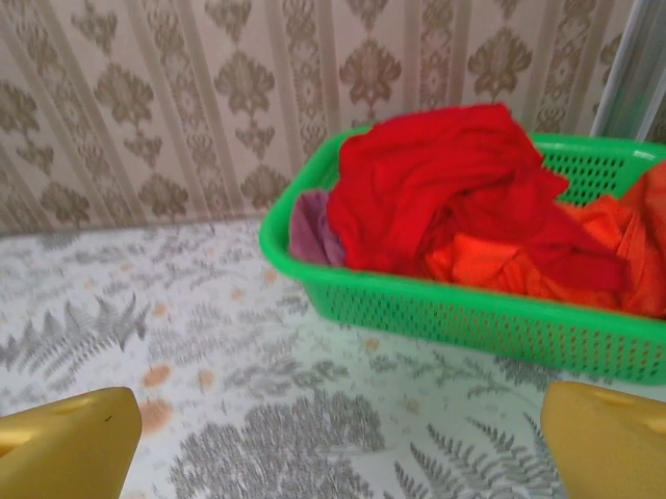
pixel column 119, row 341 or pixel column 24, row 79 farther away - Pixel column 24, row 79.
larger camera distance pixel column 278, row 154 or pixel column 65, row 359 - Pixel column 278, row 154.
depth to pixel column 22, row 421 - 74 mm.
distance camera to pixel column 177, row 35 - 425 mm.
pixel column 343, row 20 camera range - 415 mm.
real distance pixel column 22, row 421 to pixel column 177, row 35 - 448 mm.
